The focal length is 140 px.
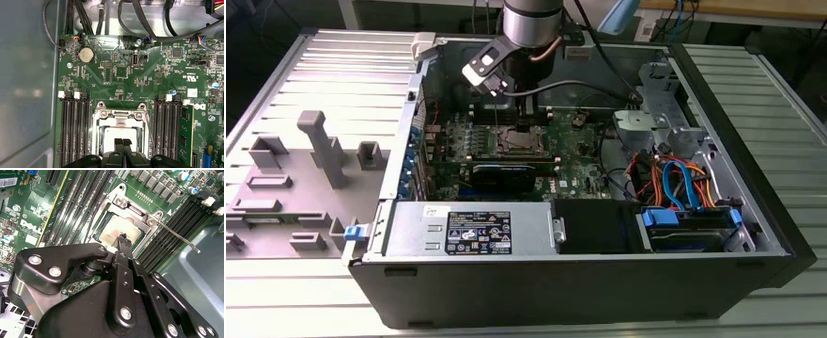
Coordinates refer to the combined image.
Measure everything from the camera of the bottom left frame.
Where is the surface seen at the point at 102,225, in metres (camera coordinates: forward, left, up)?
(0.171, 0.011, 0.034)

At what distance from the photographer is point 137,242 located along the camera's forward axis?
7.32 inches

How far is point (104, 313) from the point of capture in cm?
6.6

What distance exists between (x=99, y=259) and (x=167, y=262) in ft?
0.44

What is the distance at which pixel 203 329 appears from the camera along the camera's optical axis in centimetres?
8.1

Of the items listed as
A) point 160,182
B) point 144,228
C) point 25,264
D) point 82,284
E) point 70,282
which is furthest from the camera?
point 82,284

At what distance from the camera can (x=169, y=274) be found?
0.20 meters

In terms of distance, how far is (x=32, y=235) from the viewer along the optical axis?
18.0 cm

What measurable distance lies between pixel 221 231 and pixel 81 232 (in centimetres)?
16.7

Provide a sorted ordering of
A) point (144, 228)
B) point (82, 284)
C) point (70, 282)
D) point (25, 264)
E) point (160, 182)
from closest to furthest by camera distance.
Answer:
1. point (25, 264)
2. point (70, 282)
3. point (160, 182)
4. point (144, 228)
5. point (82, 284)

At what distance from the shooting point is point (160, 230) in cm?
18.0

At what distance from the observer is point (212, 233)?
0.17 m

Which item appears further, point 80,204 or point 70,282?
point 80,204

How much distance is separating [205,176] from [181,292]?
13.4 centimetres

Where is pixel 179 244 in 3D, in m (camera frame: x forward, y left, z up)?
(0.188, -0.093, 0.012)

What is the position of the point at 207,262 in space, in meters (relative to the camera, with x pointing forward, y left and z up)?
(0.161, -0.112, -0.011)

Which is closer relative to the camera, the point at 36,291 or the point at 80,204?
the point at 36,291

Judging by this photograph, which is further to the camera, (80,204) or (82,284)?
(82,284)

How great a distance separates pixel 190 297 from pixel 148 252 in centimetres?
7.5

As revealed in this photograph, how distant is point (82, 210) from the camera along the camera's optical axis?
16.2cm

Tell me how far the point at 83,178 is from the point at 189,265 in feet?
0.55

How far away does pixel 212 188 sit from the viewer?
0.16 metres

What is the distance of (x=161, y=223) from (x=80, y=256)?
11.5 cm
